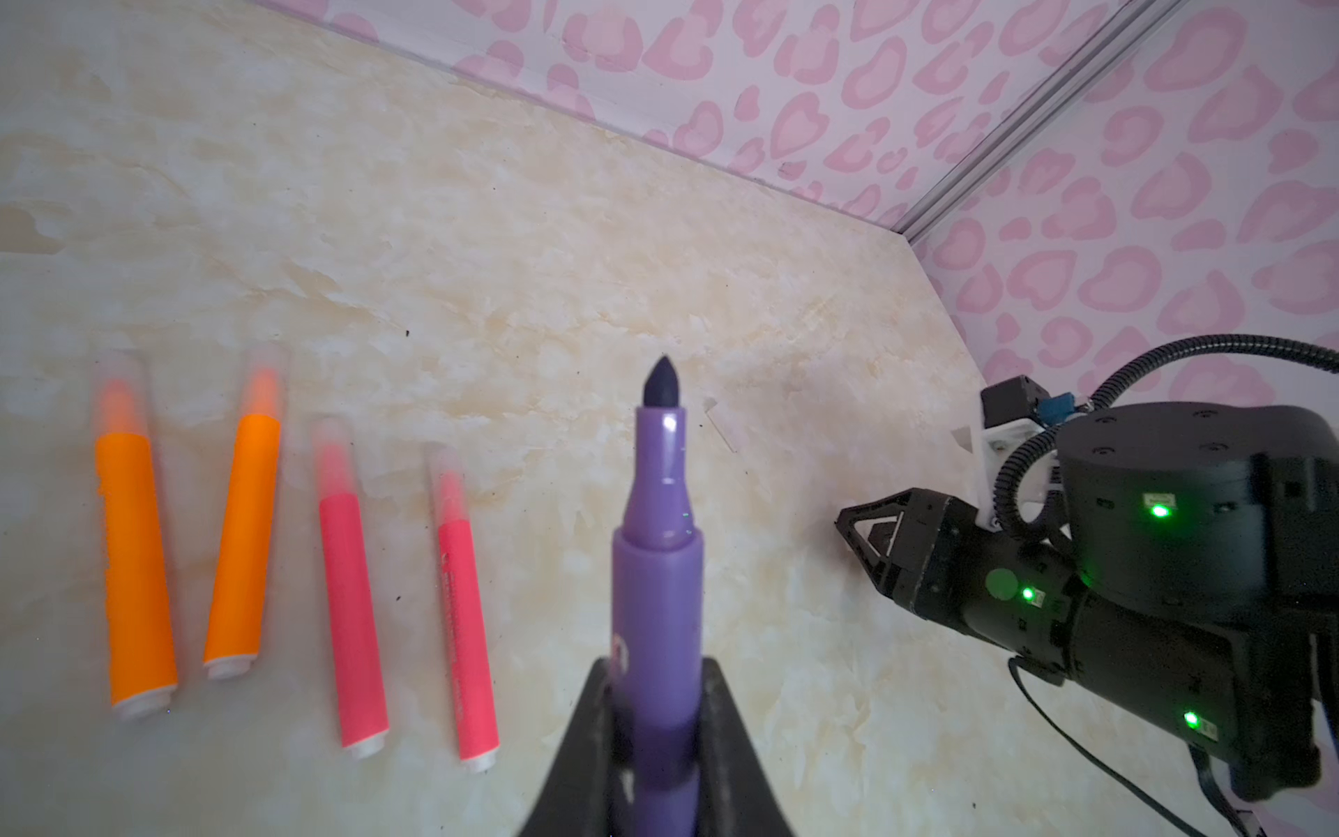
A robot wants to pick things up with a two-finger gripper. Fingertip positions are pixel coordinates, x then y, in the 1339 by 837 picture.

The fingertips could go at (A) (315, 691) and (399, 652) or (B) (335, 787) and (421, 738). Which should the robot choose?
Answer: A

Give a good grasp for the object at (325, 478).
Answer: [[294, 587], [396, 560]]

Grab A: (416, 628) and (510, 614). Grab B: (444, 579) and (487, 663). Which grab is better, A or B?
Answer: A

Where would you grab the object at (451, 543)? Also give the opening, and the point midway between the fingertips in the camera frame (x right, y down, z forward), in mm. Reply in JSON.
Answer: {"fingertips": [[417, 602], [499, 584]], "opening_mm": 37, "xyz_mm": [-91, 77, 223]}

